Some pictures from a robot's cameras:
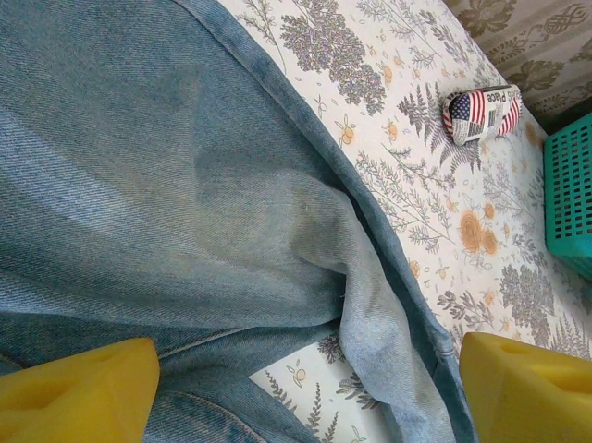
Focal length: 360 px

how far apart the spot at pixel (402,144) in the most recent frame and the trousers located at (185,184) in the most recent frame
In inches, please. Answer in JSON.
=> {"value_in": 9.1}
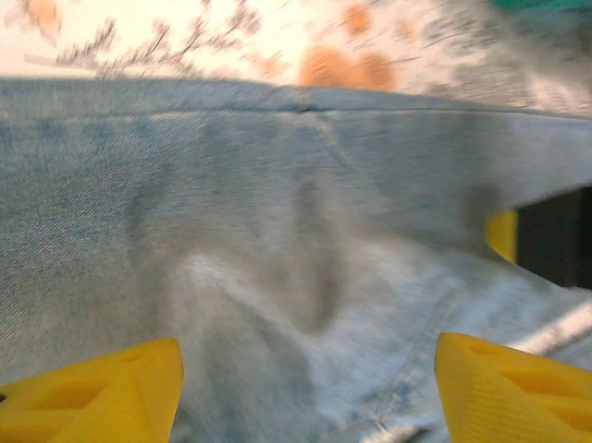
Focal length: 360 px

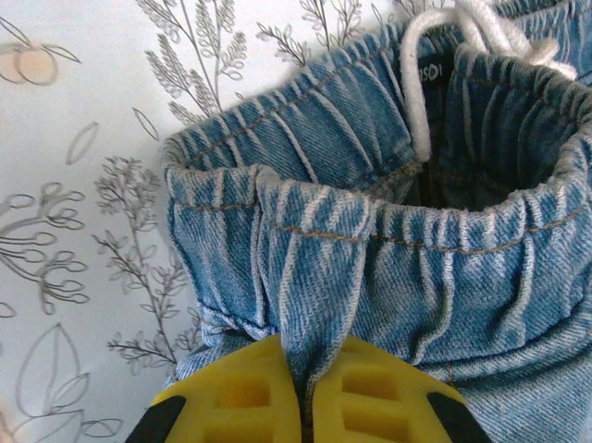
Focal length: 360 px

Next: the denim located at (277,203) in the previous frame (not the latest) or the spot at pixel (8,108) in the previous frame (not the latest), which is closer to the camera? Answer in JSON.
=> {"value": "spot at pixel (8,108) in the previous frame (not the latest)"}
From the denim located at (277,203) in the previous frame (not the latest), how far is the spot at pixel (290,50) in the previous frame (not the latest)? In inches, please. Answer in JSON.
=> {"value_in": 3.7}
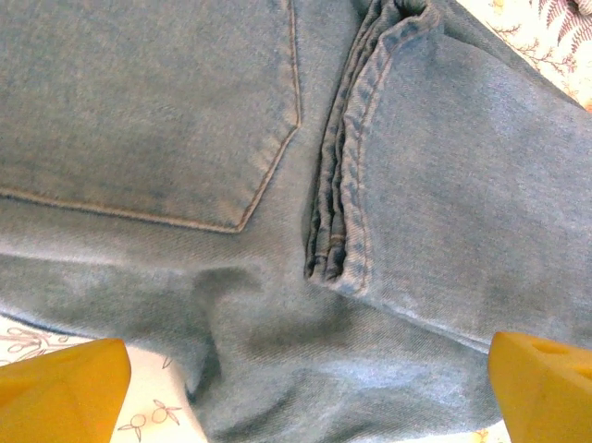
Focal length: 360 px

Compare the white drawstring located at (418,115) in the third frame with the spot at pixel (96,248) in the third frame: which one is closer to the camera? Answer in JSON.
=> {"value": "spot at pixel (96,248) in the third frame"}
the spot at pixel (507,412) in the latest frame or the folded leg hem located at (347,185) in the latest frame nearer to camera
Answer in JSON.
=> {"value": "spot at pixel (507,412) in the latest frame"}
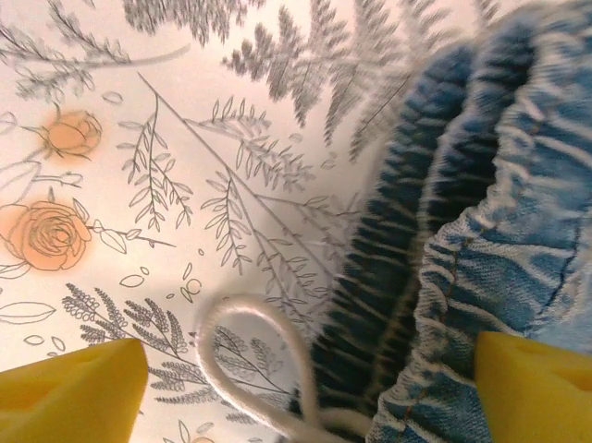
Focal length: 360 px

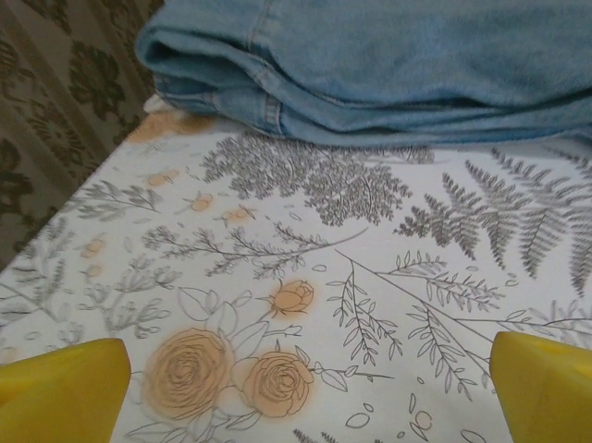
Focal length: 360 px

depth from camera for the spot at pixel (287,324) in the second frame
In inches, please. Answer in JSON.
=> {"value_in": 7.9}
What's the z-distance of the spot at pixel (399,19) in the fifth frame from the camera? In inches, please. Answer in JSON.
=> {"value_in": 5.9}
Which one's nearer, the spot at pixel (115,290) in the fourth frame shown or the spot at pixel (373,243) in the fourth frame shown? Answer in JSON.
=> {"value": "spot at pixel (115,290) in the fourth frame shown"}
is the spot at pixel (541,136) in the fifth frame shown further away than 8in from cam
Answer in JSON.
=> {"value": false}
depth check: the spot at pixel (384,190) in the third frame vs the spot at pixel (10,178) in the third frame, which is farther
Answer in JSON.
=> {"value": "spot at pixel (384,190) in the third frame"}
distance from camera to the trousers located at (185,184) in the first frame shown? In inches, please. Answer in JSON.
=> {"value_in": 7.6}
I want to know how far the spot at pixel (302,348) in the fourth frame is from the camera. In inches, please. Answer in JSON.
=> {"value_in": 6.0}
